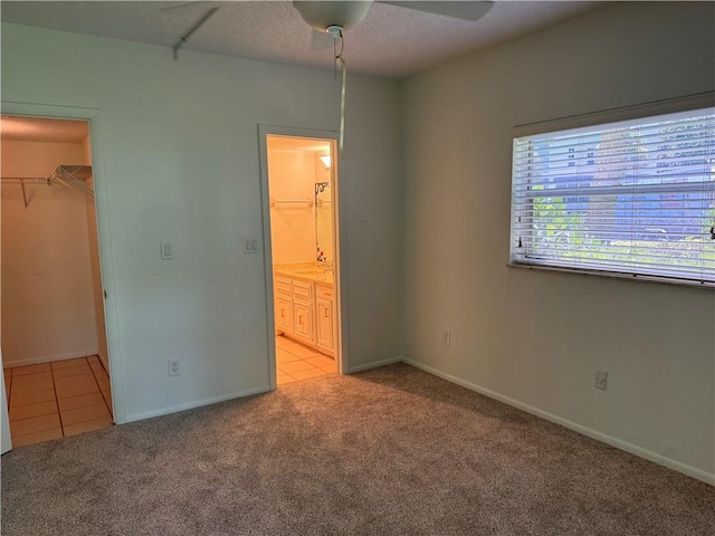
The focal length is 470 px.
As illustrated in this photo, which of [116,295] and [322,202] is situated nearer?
[116,295]

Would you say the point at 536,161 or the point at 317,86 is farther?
the point at 317,86

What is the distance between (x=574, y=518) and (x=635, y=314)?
1120 millimetres

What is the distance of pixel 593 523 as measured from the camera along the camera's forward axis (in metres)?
2.03

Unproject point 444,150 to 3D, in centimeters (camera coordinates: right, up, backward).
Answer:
(67, 91, -361)

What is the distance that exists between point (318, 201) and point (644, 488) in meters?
4.33

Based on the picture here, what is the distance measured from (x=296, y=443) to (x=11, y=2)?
277 centimetres

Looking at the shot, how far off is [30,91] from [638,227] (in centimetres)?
347

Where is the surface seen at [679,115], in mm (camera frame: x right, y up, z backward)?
(1590, 752, -2301)

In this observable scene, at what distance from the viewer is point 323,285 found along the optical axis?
437cm

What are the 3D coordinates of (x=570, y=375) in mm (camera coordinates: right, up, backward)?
(1316, -667, -2883)

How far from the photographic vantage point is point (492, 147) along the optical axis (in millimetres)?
3227

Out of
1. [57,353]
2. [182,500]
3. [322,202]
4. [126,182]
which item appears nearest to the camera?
[182,500]

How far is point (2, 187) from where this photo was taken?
433 centimetres

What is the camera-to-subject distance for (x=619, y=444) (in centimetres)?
265

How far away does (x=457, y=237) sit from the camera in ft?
11.7

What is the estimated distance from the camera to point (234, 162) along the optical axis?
3299 mm

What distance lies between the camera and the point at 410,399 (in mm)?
3393

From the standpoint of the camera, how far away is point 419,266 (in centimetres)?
397

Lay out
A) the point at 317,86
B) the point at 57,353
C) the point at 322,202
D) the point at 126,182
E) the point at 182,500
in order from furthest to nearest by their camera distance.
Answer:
the point at 322,202, the point at 57,353, the point at 317,86, the point at 126,182, the point at 182,500

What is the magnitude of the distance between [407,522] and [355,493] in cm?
31

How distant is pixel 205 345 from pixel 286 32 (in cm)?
213

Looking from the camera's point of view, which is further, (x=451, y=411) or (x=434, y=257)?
(x=434, y=257)
